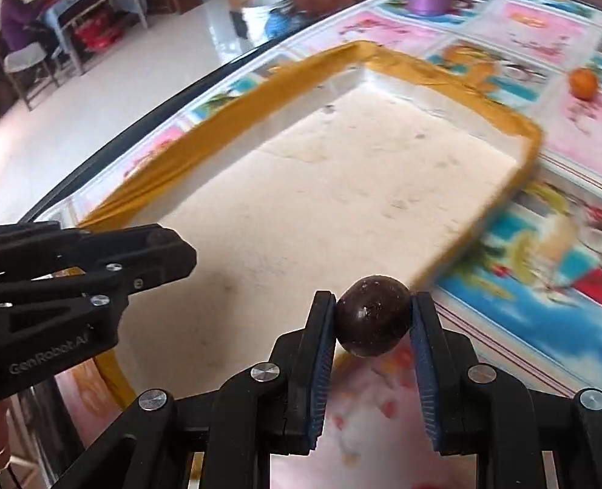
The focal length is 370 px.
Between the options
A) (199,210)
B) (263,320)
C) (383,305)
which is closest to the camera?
(383,305)

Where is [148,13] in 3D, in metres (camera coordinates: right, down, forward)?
(-1.825, -2.447, 3.324)

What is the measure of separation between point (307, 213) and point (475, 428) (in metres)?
0.20

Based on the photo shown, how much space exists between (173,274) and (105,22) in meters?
4.21

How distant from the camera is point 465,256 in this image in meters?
0.20

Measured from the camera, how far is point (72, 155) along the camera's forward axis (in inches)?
77.15

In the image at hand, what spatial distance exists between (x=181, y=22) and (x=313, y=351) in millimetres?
3686

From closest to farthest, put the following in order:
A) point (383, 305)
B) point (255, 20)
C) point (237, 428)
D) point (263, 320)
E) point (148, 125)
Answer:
point (237, 428)
point (383, 305)
point (263, 320)
point (148, 125)
point (255, 20)

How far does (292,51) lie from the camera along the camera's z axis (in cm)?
38.8

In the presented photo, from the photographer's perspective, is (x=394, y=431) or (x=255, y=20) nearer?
(x=394, y=431)

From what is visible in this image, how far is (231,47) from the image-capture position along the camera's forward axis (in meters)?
2.27

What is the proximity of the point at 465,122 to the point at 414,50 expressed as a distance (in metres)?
0.15

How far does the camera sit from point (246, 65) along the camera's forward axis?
389 mm

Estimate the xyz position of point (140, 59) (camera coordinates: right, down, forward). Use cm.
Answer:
(-137.2, -142.8, 257.3)

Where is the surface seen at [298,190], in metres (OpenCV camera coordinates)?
(-0.002, -0.038, 0.262)

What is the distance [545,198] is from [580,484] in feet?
0.71

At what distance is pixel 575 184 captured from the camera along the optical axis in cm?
20.8

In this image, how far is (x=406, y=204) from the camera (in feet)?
0.77

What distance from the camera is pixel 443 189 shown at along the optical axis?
0.23 meters

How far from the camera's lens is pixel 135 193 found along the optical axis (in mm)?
252

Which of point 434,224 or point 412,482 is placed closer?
point 412,482

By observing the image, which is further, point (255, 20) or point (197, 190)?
point (255, 20)

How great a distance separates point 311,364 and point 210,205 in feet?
0.68
